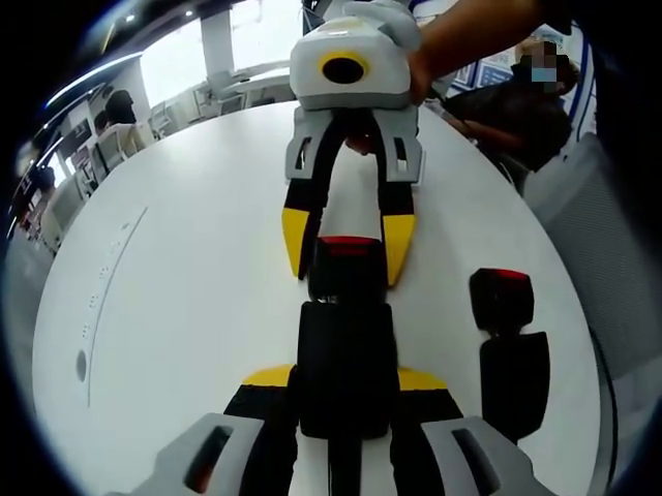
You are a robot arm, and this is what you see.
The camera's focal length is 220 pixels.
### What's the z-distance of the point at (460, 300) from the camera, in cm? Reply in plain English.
The point at (460, 300) sits 14.7 centimeters from the camera.

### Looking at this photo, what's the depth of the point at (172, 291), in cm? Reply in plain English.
The estimated depth of the point at (172, 291) from the camera is 15.1 centimeters.

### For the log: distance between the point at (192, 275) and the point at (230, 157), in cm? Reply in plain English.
Going straight from the point at (192, 275) to the point at (230, 157) covers 21.6 centimeters.

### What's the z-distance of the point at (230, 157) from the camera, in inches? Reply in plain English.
Relative to the camera, the point at (230, 157) sits at a depth of 11.0 inches.

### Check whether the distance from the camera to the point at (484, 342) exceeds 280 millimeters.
no

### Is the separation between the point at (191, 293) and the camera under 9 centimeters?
no

